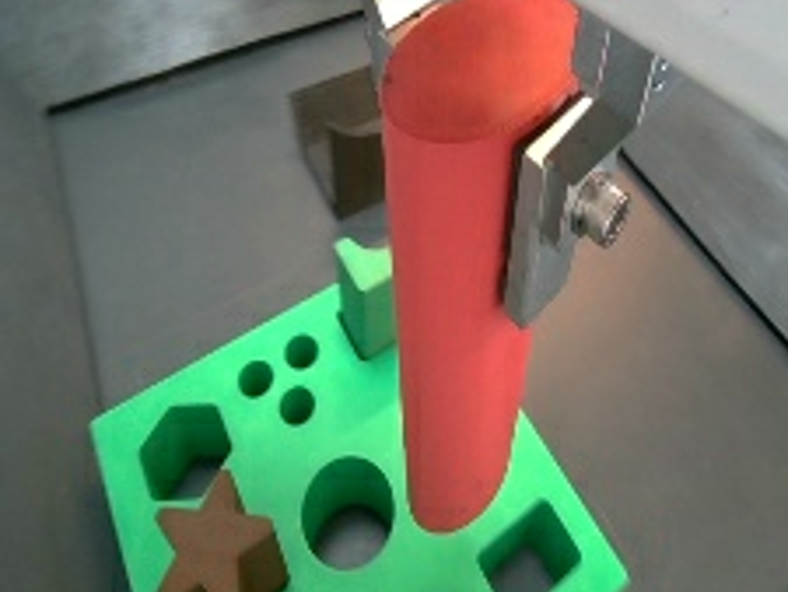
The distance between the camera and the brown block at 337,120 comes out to 532 mm.
